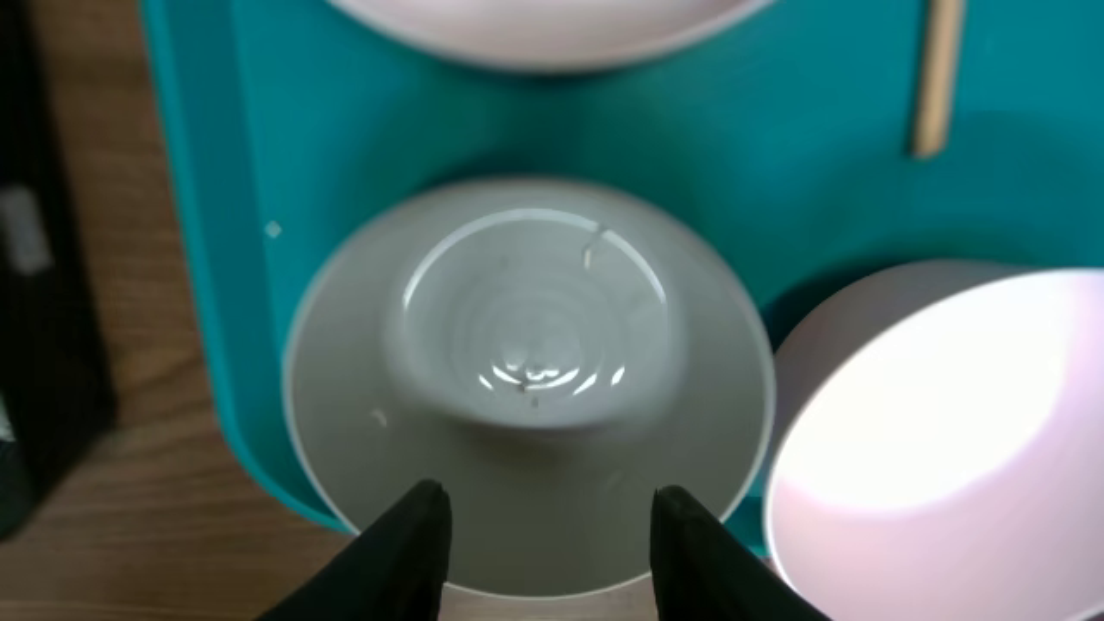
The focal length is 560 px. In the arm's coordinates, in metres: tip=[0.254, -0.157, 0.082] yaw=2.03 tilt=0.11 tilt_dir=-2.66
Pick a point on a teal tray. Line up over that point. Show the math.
Teal tray: at (749, 130)
Where the gripper would land: (553, 329)
Error right in the picture ≈ 0.055 m
Error up in the picture ≈ 0.059 m
Picture right, in the arm's axes = (cos(yaw), sin(yaw)) = (cos(2.03), sin(2.03)) = (-0.443, 0.896)
Picture up, in the arm's axes = (-sin(yaw), cos(yaw)) = (-0.896, -0.443)
Move = error right × picture right + error up × picture up = 0.055 × (-0.443, 0.896) + 0.059 × (-0.896, -0.443) = (-0.077, 0.023) m
Target = tip + move = (0.254, -0.157) + (-0.077, 0.023) = (0.177, -0.134) m
Length of the move = √((-0.077)² + 0.023²) = 0.080 m
Lined up already (within 0.02 m)? 0.080 ≥ 0.02, so no
